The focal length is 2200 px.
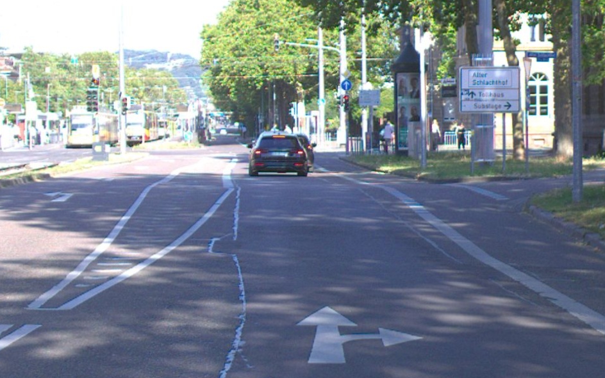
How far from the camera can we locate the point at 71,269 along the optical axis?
2418 centimetres

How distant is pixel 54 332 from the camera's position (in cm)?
1669

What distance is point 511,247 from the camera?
30.4 metres

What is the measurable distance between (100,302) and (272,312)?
5.13ft

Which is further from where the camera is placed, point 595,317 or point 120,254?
point 120,254

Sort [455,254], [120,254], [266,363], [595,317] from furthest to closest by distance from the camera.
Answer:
[455,254]
[120,254]
[595,317]
[266,363]

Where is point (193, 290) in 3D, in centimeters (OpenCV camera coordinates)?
(-106, 98, 2140)

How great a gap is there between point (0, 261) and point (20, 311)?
672 centimetres

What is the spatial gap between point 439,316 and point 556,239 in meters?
13.9

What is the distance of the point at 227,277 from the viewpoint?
23.6 meters

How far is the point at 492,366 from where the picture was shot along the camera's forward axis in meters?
14.7

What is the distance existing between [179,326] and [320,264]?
8.66 m

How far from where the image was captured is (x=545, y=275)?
24831 mm

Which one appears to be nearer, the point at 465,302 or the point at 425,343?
the point at 425,343

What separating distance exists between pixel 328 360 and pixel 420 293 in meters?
6.46

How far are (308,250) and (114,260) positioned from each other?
13.1 feet

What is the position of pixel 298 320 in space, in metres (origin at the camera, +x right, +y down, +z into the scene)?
(-0.03, 1.07, 18.06)

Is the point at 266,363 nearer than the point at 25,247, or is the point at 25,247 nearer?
the point at 266,363

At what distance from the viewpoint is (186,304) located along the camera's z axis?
19.6 m

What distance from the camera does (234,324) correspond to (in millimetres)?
17691

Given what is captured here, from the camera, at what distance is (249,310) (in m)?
19.1

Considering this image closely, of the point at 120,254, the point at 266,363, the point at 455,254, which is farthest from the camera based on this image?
the point at 455,254

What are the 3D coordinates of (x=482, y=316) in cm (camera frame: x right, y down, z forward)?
(155, 109, 1879)
